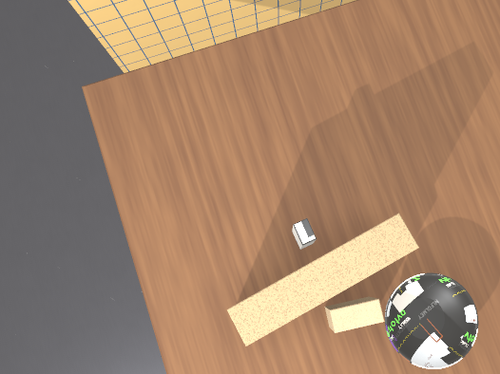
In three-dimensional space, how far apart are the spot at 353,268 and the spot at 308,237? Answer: Roughly 5.3 cm
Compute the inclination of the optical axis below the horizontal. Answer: Roughly 80 deg
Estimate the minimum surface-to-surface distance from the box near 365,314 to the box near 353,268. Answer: Roughly 1.1 cm
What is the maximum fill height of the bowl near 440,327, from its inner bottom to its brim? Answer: Roughly 3.2 cm
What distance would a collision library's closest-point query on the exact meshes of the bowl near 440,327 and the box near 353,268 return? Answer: Roughly 2.6 cm
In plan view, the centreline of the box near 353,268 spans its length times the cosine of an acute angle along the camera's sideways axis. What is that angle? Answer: Roughly 28 deg
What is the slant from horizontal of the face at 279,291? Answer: Roughly 0 deg
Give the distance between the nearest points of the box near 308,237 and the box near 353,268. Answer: Roughly 1.7 cm
